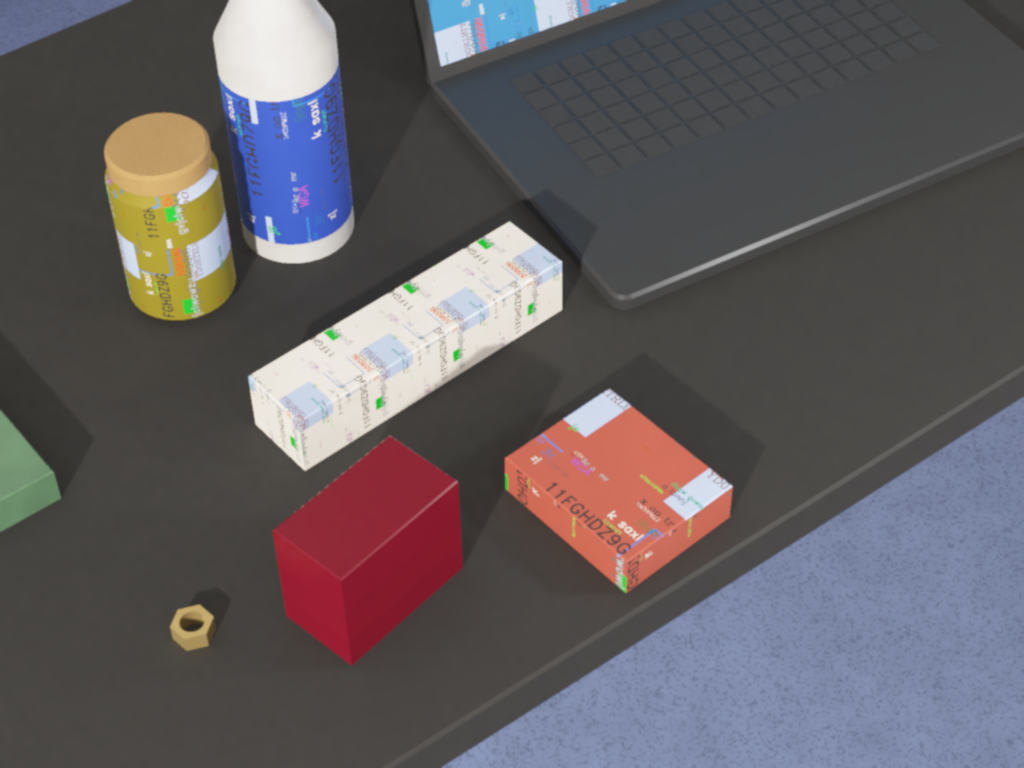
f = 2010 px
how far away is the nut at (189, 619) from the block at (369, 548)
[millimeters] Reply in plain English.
They're about 117 mm apart.
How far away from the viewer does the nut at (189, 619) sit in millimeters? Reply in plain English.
The camera is 1021 mm from the nut at (189, 619).
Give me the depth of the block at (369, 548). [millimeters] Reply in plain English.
Approximately 966 mm.
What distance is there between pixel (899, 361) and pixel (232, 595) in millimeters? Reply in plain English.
I get 399 mm.
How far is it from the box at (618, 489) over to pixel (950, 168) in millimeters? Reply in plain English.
It's about 347 mm.
